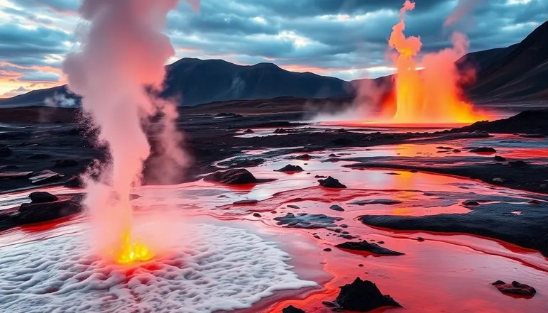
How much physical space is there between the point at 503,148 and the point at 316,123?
115 feet

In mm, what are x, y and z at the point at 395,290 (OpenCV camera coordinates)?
(1744, 1933, 5894)

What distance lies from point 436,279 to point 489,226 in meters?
3.19

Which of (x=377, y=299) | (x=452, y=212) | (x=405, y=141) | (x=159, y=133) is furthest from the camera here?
(x=159, y=133)

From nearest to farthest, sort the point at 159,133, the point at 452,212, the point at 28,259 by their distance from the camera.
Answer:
the point at 28,259
the point at 452,212
the point at 159,133

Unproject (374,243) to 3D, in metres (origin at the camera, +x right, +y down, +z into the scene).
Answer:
(1.95, 1.68, 7.95)

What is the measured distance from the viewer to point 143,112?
847cm

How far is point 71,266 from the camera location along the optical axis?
7083 mm

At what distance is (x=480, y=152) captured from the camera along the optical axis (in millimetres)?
19353

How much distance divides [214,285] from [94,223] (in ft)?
16.2

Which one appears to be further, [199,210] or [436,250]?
[199,210]

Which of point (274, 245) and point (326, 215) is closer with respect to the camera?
point (274, 245)

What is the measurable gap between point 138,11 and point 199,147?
20413 millimetres

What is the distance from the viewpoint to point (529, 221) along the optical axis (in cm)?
858

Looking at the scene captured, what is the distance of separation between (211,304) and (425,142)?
73.2 feet

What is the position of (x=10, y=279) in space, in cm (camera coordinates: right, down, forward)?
(-433, 203, 676)

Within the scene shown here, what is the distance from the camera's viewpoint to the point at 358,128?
131 ft

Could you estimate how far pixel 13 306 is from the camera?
230 inches

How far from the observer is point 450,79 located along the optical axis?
1830 inches

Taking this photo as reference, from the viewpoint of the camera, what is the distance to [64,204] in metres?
11.6

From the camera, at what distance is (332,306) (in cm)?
546

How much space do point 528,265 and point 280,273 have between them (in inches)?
163

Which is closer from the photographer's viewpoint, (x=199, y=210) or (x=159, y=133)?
(x=199, y=210)
